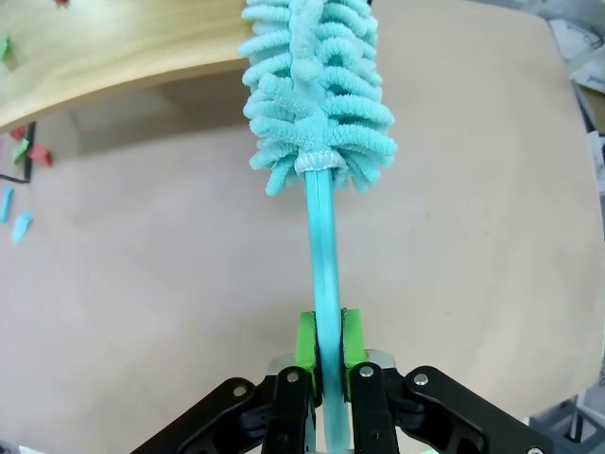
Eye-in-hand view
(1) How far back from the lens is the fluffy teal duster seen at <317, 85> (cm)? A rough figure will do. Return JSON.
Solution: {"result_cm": 12}
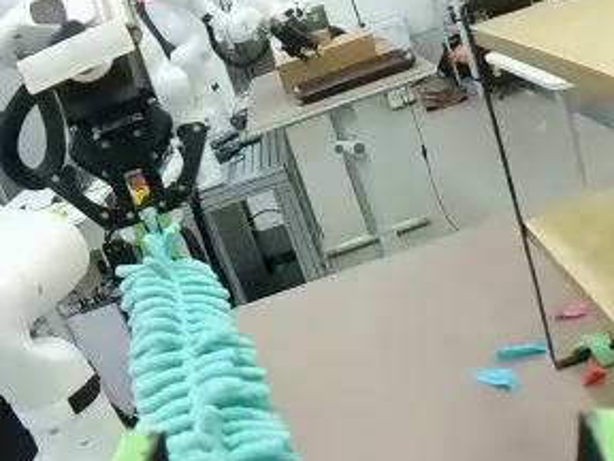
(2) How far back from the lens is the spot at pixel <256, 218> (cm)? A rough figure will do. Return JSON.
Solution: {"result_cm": 278}
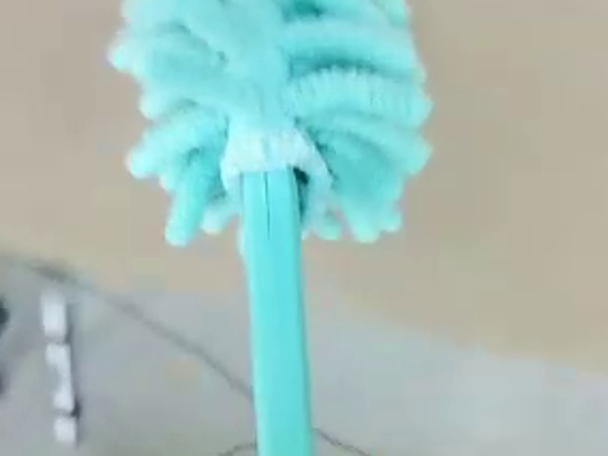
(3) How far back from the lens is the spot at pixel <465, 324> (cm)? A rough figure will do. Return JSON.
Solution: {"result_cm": 50}
